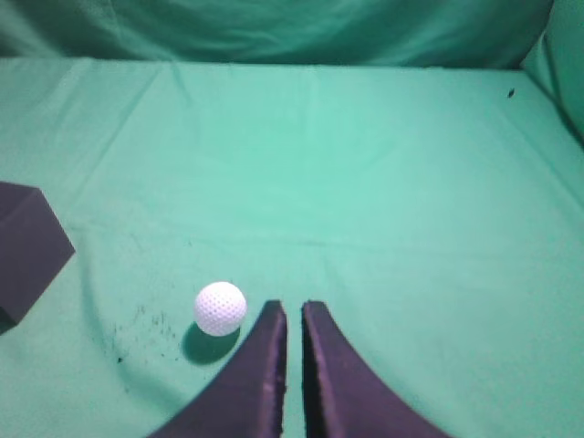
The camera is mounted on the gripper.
### Give your best guess for how wide the golf ball at pixel <220, 308> is. In cm, please. Round it. Answer in JSON.
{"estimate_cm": 4}

### distance from camera to the golf ball at pixel <220, 308> in cm? Round it. Answer in JSON.
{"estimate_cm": 33}

